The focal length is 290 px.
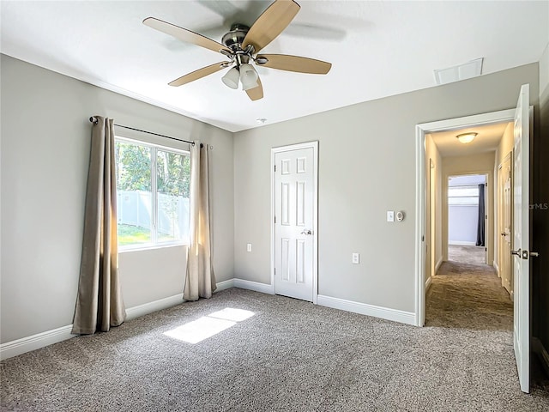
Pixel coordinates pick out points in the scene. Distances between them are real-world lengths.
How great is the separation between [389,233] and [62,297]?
11.3 feet

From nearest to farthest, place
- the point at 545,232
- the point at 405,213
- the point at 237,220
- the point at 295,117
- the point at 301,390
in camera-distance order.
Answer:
the point at 301,390, the point at 545,232, the point at 405,213, the point at 295,117, the point at 237,220

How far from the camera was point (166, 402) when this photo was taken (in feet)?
6.16

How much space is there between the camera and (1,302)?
2.38m

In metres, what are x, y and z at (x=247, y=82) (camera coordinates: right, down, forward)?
(-0.21, -0.95, 2.21)

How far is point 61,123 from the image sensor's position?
108 inches

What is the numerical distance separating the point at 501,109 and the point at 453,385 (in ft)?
7.99

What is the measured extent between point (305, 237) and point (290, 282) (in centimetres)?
72

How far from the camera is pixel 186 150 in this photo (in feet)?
13.0

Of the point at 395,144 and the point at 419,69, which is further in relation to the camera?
the point at 395,144

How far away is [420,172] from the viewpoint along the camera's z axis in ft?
10.2

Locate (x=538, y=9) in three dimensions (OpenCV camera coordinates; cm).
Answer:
(168, -126, 183)

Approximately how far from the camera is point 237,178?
4.75 metres

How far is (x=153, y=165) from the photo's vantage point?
11.9ft

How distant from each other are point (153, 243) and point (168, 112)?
1.70 m

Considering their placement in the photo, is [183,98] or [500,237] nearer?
[183,98]

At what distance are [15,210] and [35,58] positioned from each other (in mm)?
1319

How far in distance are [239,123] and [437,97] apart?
2.58 meters

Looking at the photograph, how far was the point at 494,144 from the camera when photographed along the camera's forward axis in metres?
5.49

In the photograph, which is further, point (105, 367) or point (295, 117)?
point (295, 117)

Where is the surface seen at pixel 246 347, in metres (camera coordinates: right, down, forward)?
(-0.25, 1.29, 2.62)

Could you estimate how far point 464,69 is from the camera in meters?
2.60

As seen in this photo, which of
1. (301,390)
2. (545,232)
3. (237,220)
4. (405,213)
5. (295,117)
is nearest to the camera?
(301,390)
